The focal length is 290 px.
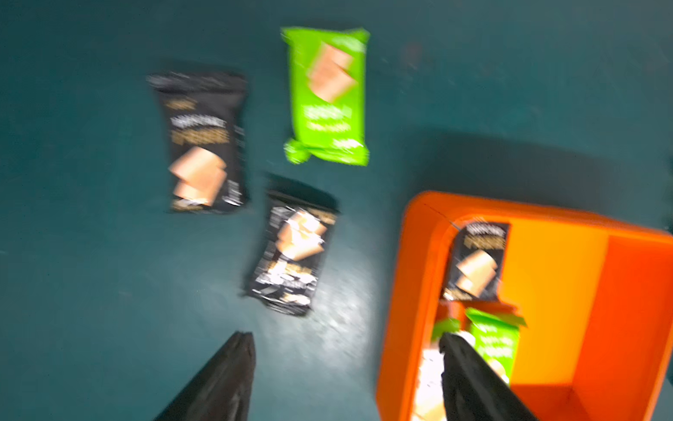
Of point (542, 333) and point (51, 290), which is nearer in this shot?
point (51, 290)

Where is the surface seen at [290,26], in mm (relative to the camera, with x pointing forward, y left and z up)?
(181, 29, 112)

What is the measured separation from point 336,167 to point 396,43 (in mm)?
89

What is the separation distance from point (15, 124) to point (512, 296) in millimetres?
362

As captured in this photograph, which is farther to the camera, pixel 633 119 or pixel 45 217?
pixel 633 119

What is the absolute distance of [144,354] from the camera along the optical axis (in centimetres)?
21.9

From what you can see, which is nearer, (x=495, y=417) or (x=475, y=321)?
(x=495, y=417)

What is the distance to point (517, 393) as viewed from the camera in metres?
0.257

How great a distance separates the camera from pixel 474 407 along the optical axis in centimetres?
7.6

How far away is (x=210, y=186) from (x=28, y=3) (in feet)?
0.459

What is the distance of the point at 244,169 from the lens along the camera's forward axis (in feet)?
0.649

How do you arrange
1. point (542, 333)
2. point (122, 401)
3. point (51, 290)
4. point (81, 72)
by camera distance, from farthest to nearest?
point (542, 333) > point (122, 401) > point (51, 290) > point (81, 72)

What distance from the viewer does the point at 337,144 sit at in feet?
0.607

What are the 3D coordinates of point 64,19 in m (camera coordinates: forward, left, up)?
(0.170, 0.159, 0.105)

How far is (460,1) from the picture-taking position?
0.187m

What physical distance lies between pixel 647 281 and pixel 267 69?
1.011 feet

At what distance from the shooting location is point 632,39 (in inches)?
8.01

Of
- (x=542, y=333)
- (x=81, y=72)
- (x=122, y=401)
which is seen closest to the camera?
(x=81, y=72)

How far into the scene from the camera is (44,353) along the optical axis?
212 mm

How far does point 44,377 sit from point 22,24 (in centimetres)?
21.5

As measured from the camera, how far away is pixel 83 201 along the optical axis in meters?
0.192

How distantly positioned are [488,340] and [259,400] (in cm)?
18.1

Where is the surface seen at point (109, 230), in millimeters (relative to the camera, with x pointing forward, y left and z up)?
(198, 149, -11)
